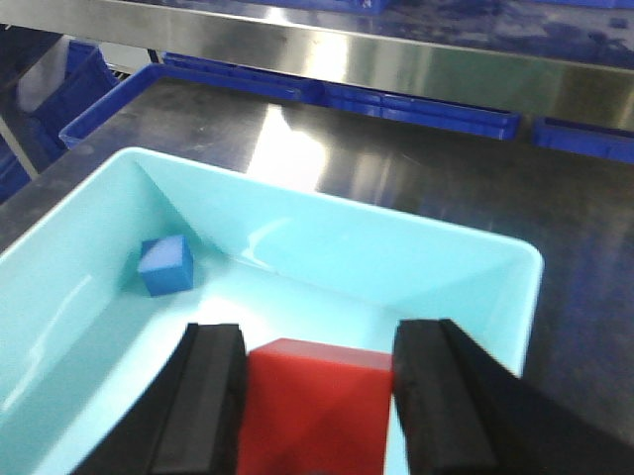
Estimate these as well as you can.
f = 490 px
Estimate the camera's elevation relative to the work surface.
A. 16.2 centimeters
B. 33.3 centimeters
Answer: B.
